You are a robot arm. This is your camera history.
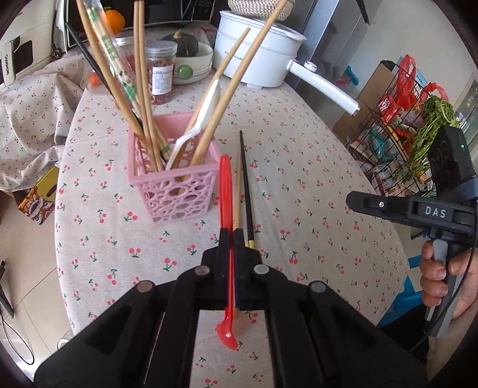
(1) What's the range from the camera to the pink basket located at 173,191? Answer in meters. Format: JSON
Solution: {"value_m": 0.157}
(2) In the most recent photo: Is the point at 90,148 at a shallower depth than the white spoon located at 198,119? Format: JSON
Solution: {"value": false}
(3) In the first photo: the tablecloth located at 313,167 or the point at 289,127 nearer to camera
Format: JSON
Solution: {"value": "tablecloth located at 313,167"}
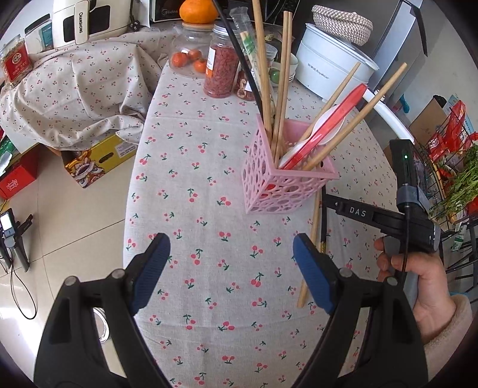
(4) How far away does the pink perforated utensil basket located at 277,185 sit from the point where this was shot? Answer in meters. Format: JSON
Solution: {"value_m": 0.170}
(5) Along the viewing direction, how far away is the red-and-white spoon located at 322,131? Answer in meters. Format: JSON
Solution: {"value_m": 0.160}
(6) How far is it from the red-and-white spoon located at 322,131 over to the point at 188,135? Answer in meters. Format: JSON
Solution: {"value_m": 0.195}
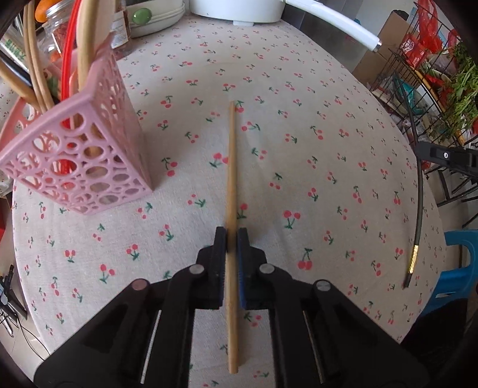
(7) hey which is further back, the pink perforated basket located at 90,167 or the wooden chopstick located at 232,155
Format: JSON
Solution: {"value": "wooden chopstick"}
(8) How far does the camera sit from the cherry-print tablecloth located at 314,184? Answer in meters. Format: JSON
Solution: {"value_m": 0.152}
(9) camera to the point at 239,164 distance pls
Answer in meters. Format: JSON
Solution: {"value_m": 0.151}
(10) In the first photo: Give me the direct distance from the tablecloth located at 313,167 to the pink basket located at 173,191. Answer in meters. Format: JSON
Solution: {"value_m": 0.269}
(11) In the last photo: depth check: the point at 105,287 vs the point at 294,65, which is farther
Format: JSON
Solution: {"value": "point at 294,65"}
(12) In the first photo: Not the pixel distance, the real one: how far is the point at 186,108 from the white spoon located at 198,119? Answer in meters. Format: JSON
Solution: {"value_m": 0.211}
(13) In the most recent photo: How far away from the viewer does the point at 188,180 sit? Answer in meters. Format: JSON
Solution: {"value_m": 0.141}
